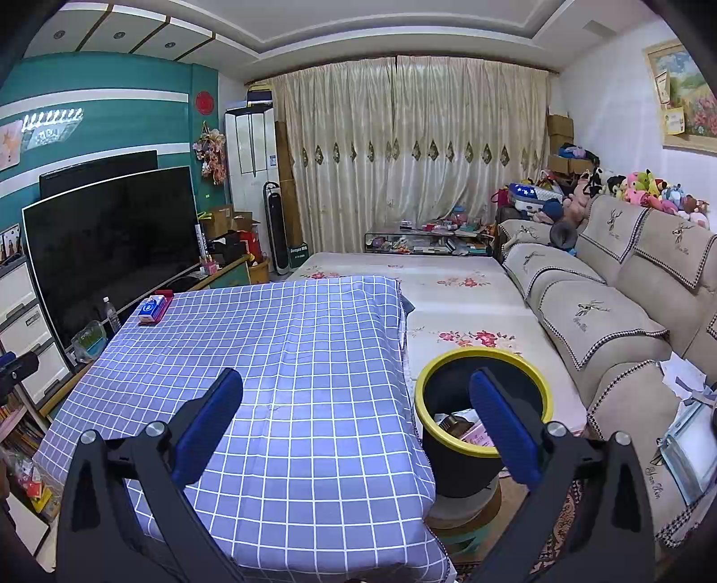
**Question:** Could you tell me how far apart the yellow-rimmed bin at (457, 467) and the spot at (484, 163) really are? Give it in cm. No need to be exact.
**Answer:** 285

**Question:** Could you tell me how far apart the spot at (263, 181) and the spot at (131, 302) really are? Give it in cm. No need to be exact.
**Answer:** 170

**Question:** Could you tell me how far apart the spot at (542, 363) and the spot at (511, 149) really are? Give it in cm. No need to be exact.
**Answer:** 229

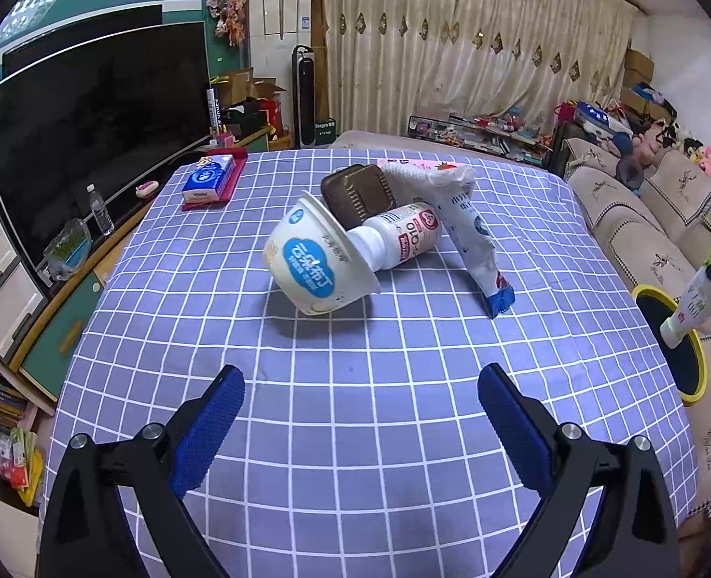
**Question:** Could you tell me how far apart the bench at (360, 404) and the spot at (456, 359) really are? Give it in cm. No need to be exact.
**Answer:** 8

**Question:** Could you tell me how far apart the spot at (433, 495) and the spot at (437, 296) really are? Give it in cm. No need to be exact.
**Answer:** 16

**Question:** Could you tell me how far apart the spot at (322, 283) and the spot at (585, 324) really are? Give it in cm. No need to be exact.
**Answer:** 25

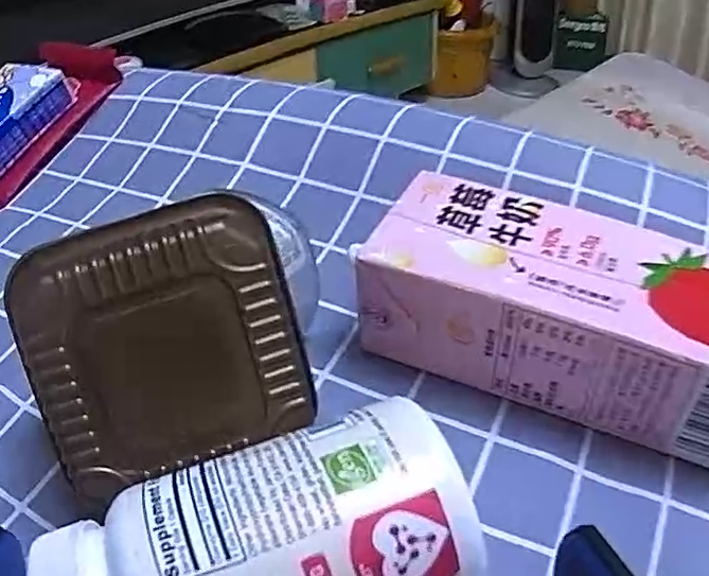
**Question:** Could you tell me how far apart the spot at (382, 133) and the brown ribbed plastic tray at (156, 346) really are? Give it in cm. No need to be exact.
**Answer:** 16

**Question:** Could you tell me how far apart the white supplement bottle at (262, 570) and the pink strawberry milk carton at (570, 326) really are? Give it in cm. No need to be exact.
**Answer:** 10

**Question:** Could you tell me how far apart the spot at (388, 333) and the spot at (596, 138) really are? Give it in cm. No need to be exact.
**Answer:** 151

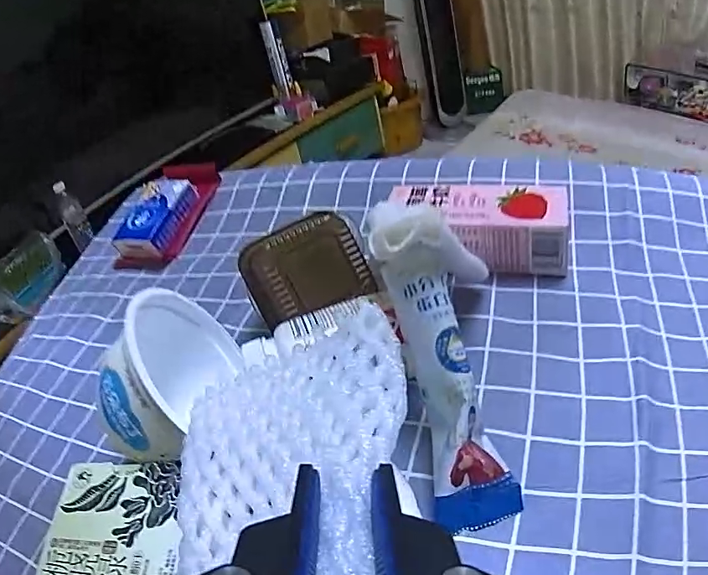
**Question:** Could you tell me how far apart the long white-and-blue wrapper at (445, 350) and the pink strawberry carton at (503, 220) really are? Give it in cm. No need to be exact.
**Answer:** 13

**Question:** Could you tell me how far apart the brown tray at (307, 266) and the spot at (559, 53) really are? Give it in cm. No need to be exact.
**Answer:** 265

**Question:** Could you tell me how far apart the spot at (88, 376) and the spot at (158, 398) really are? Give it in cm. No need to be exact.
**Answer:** 17

